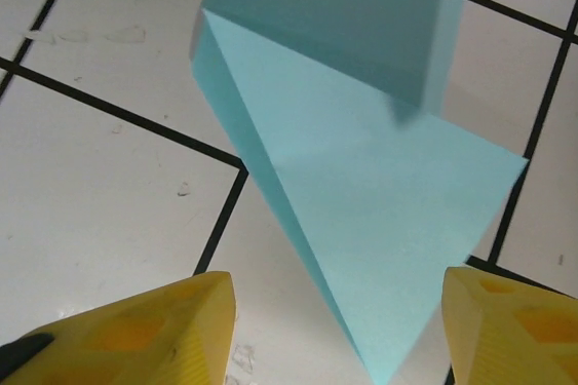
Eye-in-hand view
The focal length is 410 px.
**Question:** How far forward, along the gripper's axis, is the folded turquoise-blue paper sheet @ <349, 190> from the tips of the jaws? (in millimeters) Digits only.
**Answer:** 34

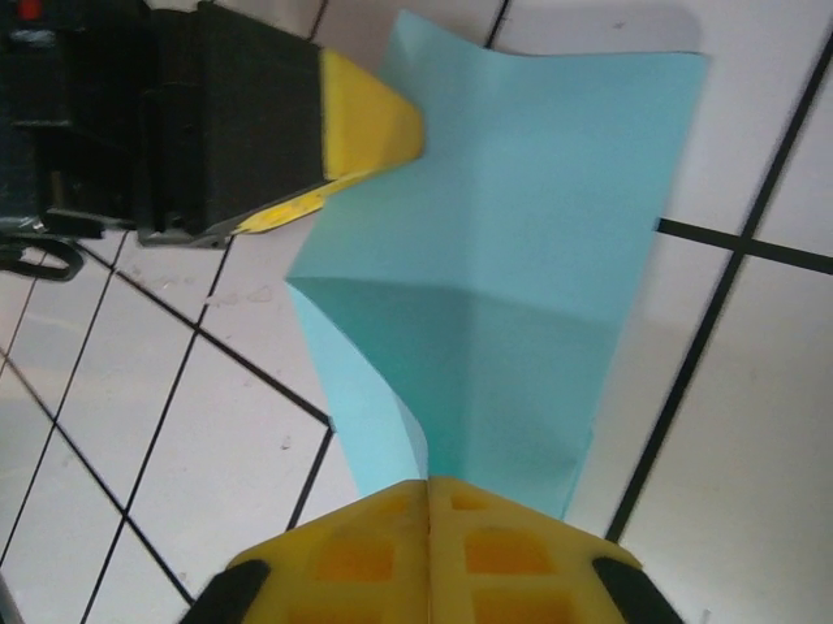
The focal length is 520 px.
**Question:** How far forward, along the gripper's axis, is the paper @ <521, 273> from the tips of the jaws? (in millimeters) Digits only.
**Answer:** 79

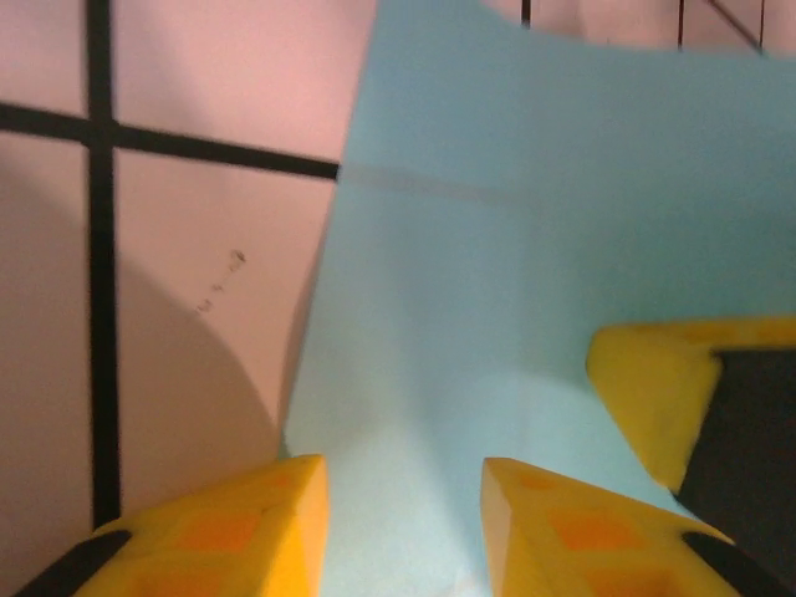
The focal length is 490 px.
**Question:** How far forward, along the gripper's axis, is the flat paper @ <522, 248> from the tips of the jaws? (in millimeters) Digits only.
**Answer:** 60

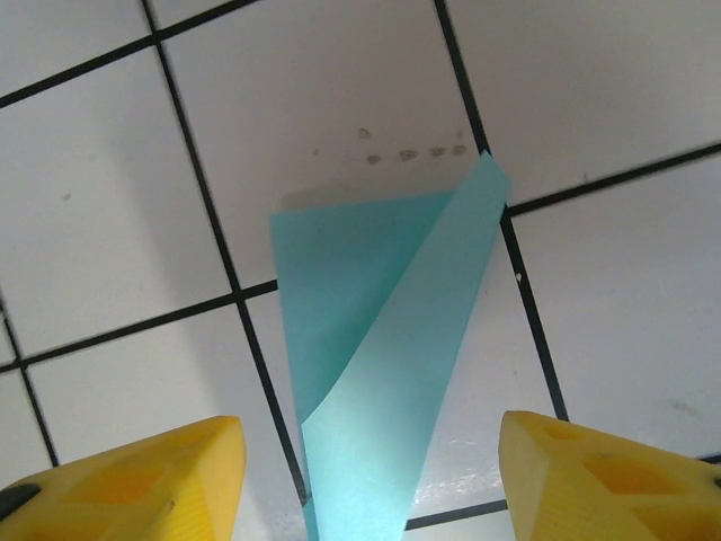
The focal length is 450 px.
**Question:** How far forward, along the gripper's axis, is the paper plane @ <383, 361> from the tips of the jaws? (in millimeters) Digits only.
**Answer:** 59

